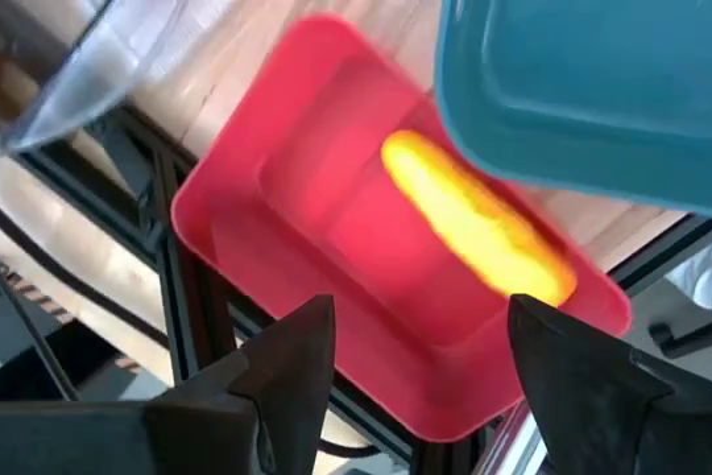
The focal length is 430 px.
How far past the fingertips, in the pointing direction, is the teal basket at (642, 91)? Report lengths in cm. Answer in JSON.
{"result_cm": 12.1}
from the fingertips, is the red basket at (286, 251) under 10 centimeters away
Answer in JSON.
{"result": false}
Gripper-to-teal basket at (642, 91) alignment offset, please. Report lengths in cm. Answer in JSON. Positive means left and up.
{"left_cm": -11.5, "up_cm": 5.4}
